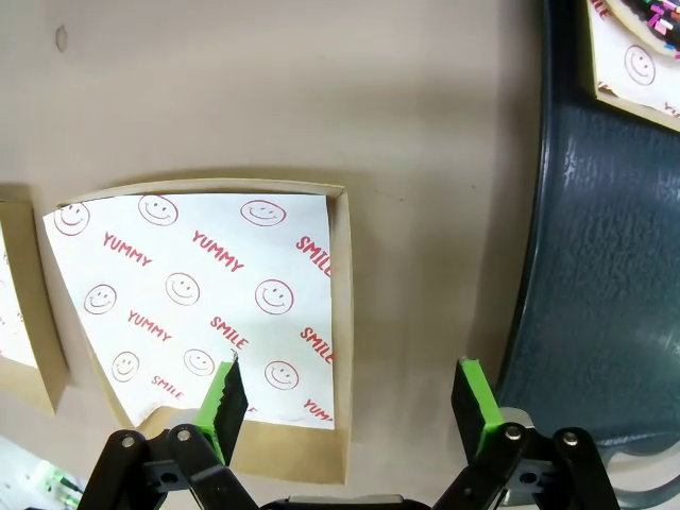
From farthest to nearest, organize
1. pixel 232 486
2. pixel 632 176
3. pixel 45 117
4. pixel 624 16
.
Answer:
pixel 45 117 > pixel 632 176 > pixel 624 16 > pixel 232 486

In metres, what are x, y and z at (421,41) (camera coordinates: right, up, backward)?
(0.032, 0.087, -0.131)

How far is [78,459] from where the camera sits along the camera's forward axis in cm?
25.6

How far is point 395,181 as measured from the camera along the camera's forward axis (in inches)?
5.97

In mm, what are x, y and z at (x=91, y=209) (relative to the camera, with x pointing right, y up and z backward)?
(-107, 23, -141)

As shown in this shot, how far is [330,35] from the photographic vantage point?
13.4 centimetres

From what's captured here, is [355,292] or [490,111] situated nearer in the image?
[490,111]

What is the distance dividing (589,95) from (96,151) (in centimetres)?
22.6

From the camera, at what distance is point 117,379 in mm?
175

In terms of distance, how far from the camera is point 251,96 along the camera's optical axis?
0.478 ft

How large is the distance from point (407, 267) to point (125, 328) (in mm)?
142

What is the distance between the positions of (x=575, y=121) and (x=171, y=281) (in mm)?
190

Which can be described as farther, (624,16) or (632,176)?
(632,176)

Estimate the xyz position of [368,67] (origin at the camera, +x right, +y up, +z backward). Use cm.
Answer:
(1.1, 7.7, -13.7)

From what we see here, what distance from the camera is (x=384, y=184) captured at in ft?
0.500

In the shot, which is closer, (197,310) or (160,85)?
(160,85)

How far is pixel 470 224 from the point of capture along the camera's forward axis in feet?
0.504

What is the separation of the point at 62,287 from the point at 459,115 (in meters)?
0.234

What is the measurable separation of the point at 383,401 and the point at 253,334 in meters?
0.074

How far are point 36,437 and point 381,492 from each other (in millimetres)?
322

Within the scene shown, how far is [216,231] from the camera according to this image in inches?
6.23

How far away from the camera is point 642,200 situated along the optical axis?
13.3cm

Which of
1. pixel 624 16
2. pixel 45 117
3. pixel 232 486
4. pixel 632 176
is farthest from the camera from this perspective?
pixel 45 117
